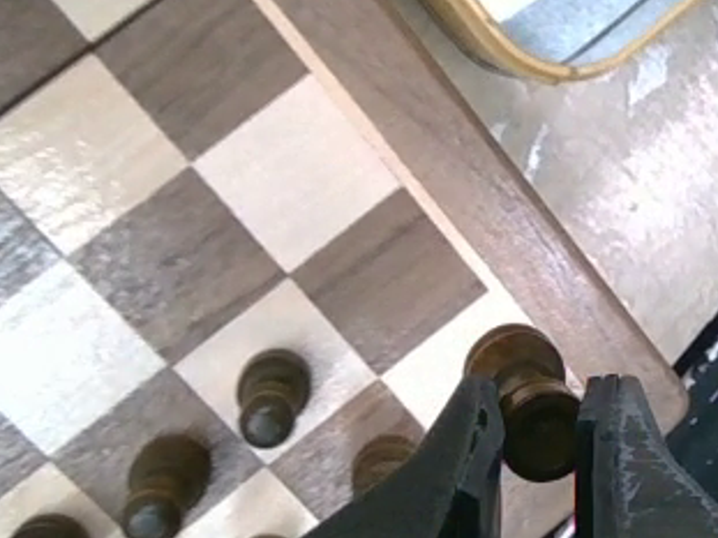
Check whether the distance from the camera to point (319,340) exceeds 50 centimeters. Nope
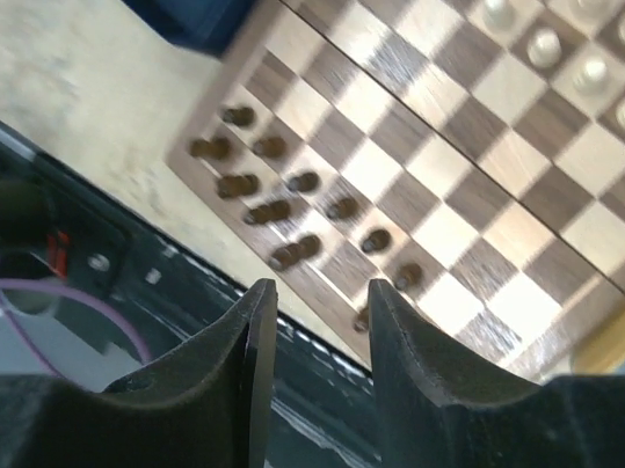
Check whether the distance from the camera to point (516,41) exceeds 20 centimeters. Yep
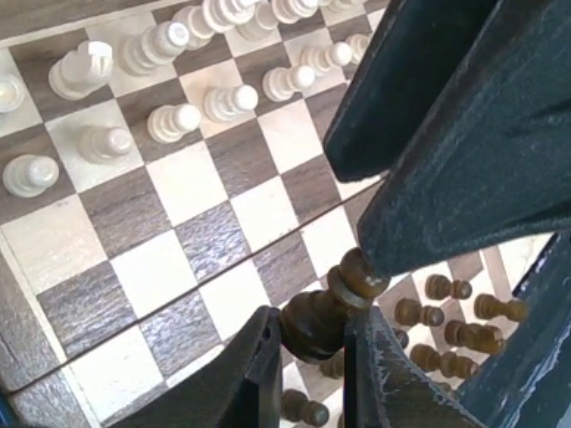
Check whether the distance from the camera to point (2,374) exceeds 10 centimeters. Yep
